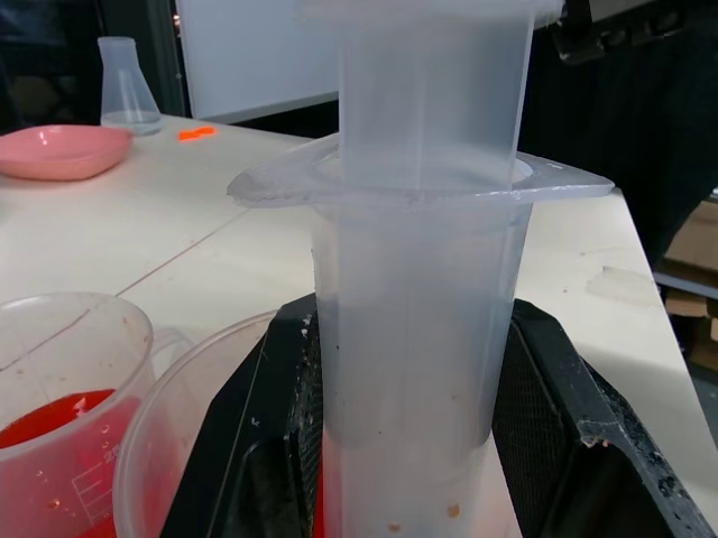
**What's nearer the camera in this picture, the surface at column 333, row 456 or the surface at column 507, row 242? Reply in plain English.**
The surface at column 507, row 242 is closer to the camera.

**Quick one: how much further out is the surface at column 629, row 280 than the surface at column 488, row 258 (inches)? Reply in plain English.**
Estimated 12.7in.

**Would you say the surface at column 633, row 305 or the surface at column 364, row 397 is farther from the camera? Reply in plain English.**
the surface at column 633, row 305

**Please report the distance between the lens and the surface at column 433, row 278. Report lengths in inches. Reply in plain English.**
The depth is 2.6in.

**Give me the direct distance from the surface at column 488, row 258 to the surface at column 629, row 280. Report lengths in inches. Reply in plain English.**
15.5in

